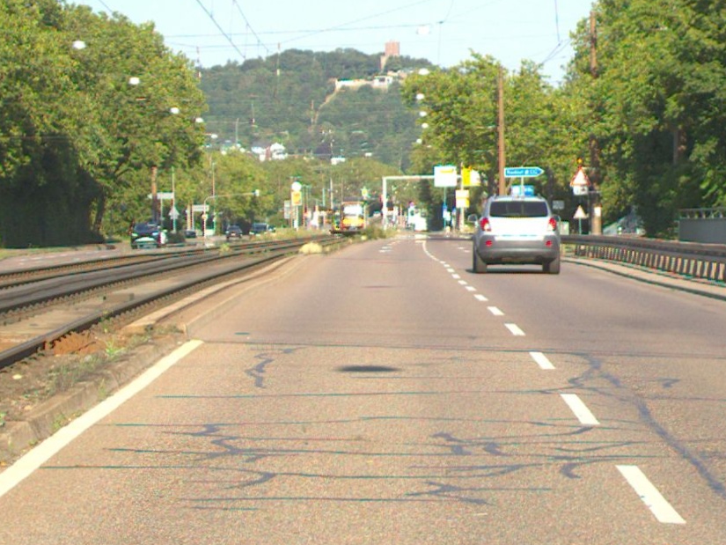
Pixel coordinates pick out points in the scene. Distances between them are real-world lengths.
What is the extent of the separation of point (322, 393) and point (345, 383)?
1119mm

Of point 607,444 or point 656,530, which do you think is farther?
point 607,444

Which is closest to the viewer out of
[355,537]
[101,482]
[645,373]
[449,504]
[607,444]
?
[355,537]

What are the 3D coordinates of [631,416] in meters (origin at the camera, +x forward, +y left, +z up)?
(20.64, -1.84, -0.98)

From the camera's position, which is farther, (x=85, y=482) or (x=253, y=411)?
(x=253, y=411)

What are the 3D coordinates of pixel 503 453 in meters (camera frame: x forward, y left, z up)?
(18.05, -0.84, -1.08)

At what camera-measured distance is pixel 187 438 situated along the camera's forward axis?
18.8m

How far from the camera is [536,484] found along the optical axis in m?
16.2

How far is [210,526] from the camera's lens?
563 inches

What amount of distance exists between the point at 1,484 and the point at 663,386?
8.71m

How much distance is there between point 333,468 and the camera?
55.7 feet

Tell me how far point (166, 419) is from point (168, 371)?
16.4ft

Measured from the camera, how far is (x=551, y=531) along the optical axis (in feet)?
46.0

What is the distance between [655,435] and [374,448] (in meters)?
2.00

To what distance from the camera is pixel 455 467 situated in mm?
17104

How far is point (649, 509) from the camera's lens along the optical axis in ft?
49.0

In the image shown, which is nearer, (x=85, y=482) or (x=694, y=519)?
(x=694, y=519)

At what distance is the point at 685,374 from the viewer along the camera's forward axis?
25.0 m

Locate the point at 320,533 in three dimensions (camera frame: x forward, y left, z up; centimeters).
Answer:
(1388, 19, -119)

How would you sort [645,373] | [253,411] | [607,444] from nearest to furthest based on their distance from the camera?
1. [607,444]
2. [253,411]
3. [645,373]

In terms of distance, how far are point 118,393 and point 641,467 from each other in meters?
6.13

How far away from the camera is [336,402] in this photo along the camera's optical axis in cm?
2208

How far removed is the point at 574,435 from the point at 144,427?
277cm
